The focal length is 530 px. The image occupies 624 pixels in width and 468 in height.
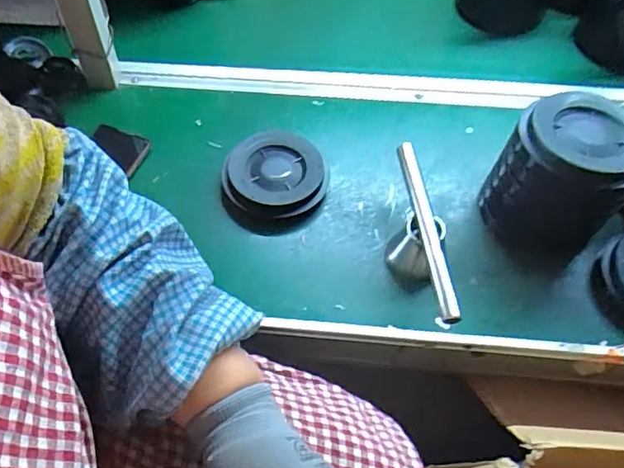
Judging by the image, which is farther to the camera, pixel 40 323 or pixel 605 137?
pixel 605 137

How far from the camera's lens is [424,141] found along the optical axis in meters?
0.681

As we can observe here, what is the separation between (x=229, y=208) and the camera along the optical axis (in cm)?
59.2

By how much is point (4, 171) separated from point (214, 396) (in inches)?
6.93

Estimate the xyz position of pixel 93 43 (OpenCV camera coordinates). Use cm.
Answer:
(-26.7, -23.1, 62.6)

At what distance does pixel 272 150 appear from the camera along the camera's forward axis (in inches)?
24.17

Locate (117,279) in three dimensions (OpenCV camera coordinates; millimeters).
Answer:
(-119, 28, 311)

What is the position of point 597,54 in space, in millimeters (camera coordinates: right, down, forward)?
(403, -254, 804)

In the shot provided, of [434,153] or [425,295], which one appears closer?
[425,295]

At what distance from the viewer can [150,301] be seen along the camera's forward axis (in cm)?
32.1

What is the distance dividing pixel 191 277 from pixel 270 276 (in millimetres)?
244

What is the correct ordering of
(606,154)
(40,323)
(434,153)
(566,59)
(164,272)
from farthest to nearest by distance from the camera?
(566,59) > (434,153) > (606,154) > (164,272) > (40,323)

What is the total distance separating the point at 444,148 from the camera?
0.681 m

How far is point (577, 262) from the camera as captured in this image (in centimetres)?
59.4

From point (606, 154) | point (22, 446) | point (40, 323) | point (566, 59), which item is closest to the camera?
point (22, 446)

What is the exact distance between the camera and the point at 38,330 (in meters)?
0.254

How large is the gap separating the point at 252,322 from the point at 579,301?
392mm

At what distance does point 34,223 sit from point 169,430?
16.5 centimetres

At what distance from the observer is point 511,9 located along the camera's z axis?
33.99 inches

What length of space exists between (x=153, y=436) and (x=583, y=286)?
463 mm

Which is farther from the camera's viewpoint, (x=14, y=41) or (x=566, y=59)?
(x=566, y=59)

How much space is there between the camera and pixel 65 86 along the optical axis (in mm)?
686

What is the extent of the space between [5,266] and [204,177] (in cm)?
38.2
